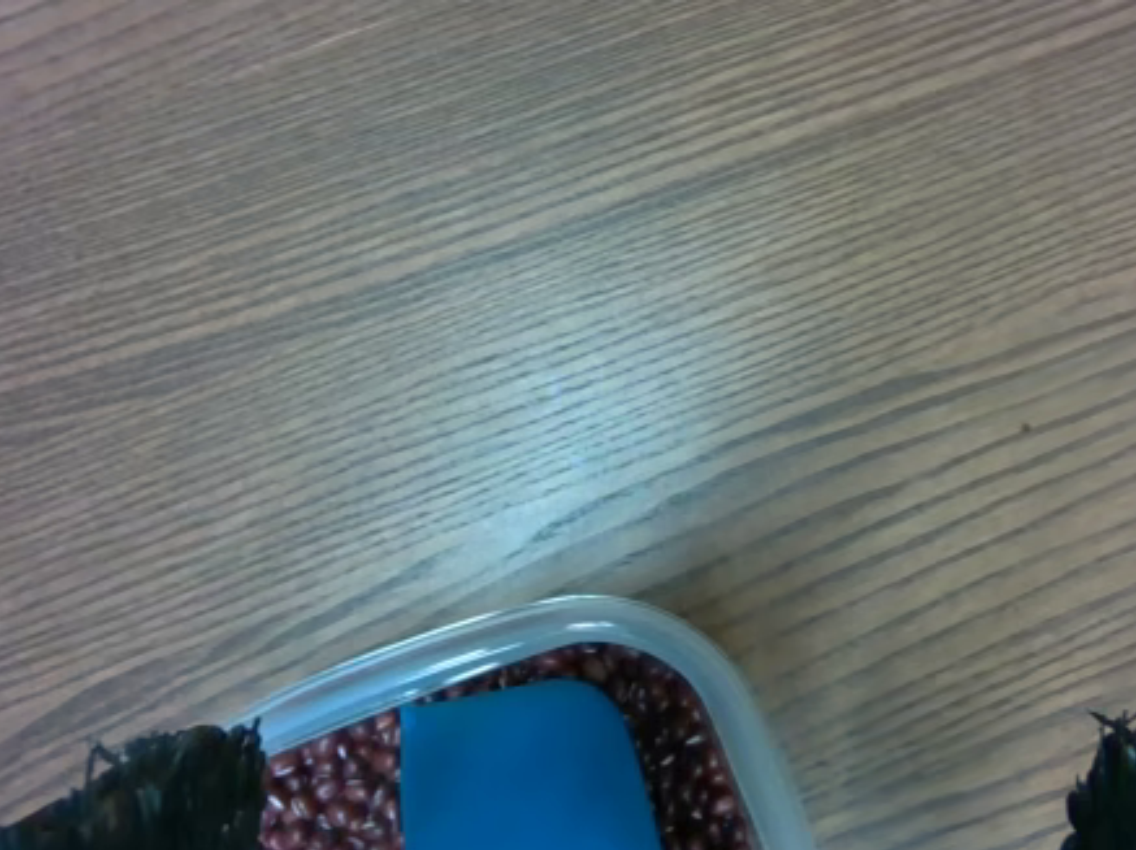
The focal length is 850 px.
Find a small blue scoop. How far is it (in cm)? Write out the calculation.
Position in the image: (534, 848)
Edge pixels: (403, 827), (648, 805)
Size in pixels = √((648 - 403)² + (827 - 805)²) = 246 px
Physical size ≈ 4.9 cm
Distance = focal length · physical size / size in pixels = 850 · 4.9 / 246 = 16.9 cm
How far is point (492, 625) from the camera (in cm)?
19.8
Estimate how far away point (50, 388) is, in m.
0.267
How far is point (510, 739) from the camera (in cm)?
18.0
